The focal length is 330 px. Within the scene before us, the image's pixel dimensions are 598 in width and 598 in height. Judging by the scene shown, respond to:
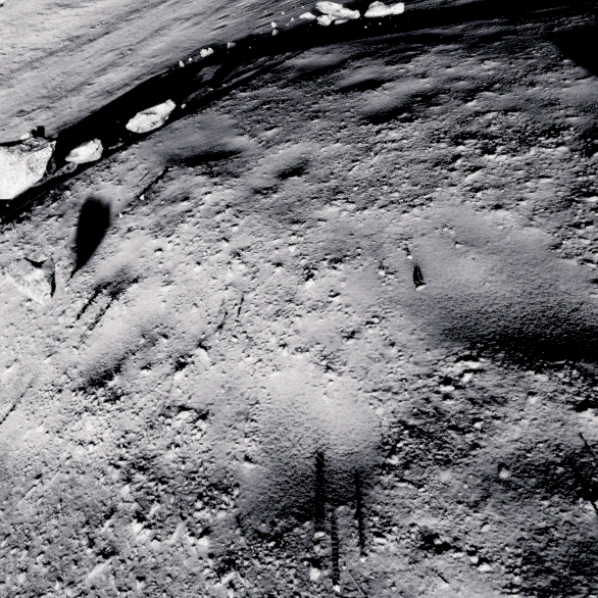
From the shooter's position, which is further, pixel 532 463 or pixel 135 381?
pixel 135 381

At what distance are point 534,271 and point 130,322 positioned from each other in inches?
136

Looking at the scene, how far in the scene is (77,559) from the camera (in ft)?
7.27

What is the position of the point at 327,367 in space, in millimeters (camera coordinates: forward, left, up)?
(2285, -197, -487)

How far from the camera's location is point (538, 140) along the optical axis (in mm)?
2984

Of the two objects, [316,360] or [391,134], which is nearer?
[316,360]

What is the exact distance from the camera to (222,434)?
234 cm

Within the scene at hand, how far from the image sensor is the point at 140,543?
2129 millimetres

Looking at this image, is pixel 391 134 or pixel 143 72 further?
pixel 143 72

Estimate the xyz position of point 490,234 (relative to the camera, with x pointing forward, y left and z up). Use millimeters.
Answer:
(2497, -1467, 494)

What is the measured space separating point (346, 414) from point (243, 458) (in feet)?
2.53

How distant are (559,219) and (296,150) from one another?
2681mm

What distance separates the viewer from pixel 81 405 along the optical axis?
296 centimetres

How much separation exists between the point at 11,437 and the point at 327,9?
12209 mm

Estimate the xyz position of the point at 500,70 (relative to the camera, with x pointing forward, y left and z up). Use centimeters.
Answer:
(394, -242, 273)

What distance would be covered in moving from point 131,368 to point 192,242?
4.52 ft

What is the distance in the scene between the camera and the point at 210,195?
12.1 feet

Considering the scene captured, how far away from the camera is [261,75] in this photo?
5780 millimetres

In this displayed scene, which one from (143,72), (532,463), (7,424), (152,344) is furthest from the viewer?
(143,72)

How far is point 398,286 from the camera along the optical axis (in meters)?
2.41

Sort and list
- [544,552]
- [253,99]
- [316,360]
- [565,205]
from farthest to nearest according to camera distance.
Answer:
1. [253,99]
2. [565,205]
3. [316,360]
4. [544,552]

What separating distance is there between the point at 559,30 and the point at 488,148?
3402 millimetres

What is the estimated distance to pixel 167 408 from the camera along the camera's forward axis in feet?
8.56
